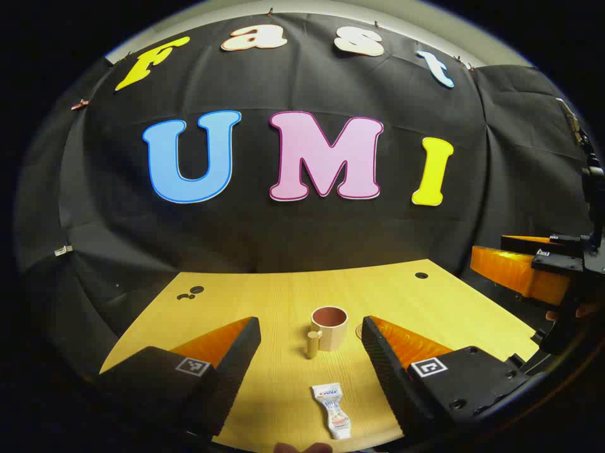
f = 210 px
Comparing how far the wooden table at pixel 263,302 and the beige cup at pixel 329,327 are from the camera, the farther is the wooden table.
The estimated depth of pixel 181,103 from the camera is 44.0 cm.
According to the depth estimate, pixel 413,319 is 43.6 cm from the camera.
